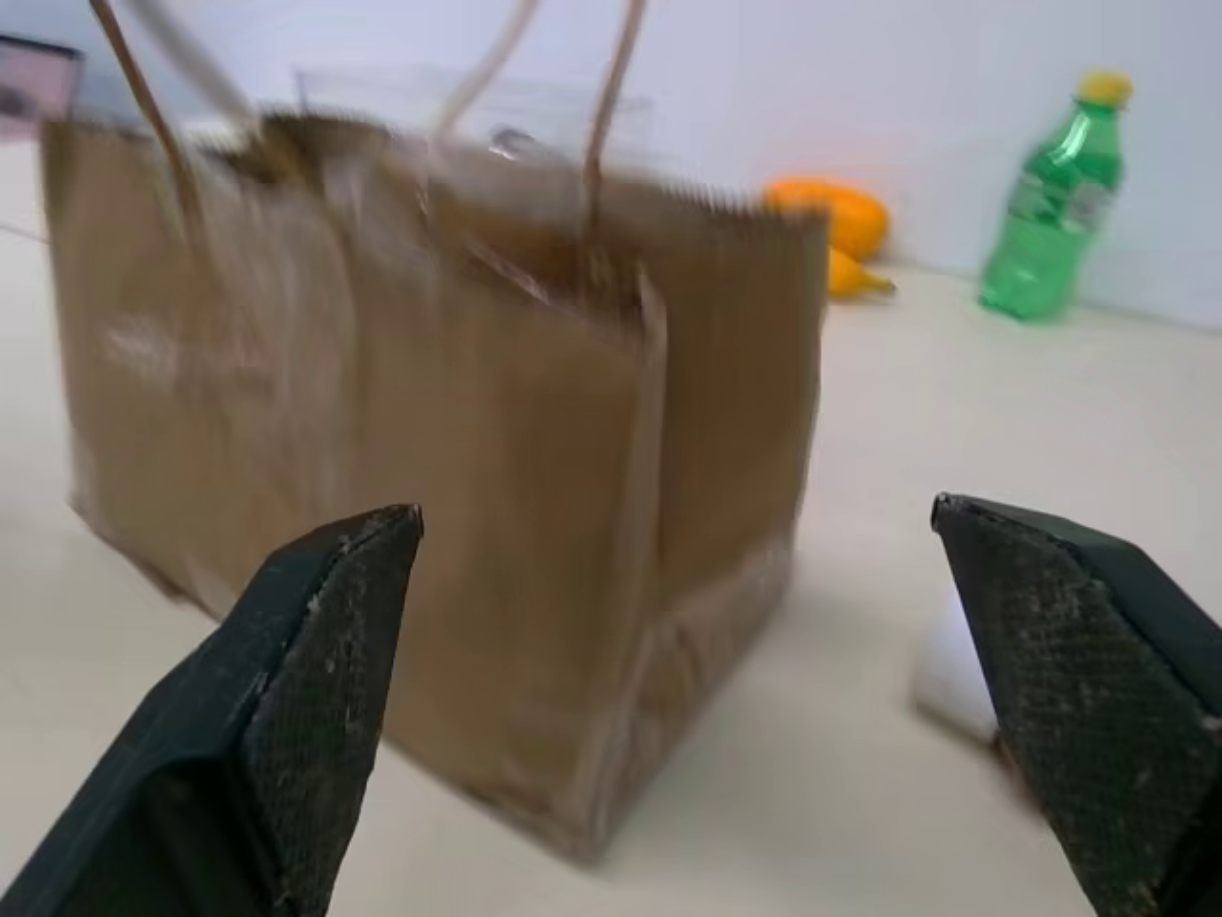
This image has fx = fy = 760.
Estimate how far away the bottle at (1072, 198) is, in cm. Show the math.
Actual size: about 6.9 cm
Edges: (1020, 175), (1106, 213)
Size in pixels = sqrt((1106 - 1020)^2 + (213 - 175)^2) = 94 px
Depth = focal length * actual size / size in pixels = 760 * 6.9 / 94 = 55.8 cm
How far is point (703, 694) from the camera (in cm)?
21.9
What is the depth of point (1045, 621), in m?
0.078
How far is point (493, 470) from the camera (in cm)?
15.0
